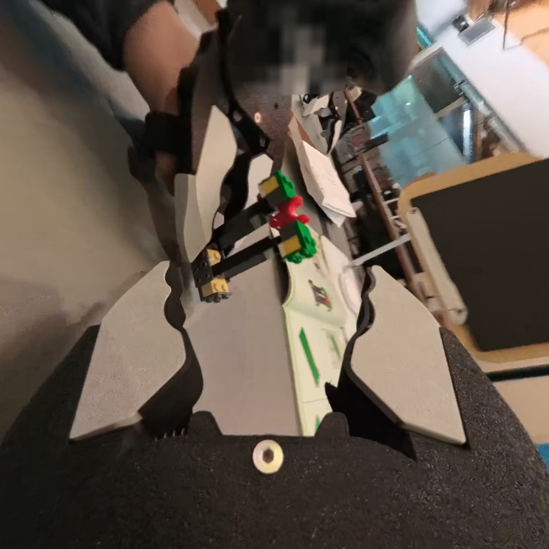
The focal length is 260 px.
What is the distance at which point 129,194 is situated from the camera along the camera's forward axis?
0.18 meters

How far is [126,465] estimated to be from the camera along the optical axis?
0.05 meters

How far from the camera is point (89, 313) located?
12.9cm

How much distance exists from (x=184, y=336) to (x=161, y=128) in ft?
0.45

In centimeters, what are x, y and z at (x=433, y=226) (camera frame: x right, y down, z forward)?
(27.9, -8.4, 45.6)

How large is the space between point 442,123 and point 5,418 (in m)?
5.87

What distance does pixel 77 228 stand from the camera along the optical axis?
140mm

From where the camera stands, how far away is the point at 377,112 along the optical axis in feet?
16.62

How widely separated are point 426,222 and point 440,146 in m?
4.99

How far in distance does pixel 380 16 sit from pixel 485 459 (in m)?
0.16

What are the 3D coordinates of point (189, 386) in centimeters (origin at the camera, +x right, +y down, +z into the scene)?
(-2.4, 3.1, 7.0)

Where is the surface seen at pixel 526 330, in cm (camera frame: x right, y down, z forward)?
(35.1, 7.9, 36.0)

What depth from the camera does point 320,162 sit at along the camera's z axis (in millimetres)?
581

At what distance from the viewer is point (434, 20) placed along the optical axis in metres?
4.53

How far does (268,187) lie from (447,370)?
126 mm

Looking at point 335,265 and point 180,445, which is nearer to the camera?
point 180,445

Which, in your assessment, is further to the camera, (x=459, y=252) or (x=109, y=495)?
(x=459, y=252)

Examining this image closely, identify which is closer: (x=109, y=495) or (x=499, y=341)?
(x=109, y=495)

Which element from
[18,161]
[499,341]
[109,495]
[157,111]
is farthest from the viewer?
[499,341]

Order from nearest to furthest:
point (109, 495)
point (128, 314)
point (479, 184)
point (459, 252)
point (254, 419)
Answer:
point (109, 495), point (128, 314), point (254, 419), point (459, 252), point (479, 184)

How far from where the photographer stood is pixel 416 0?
15.200ft

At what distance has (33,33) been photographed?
6.42 inches

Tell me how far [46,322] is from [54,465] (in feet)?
0.29
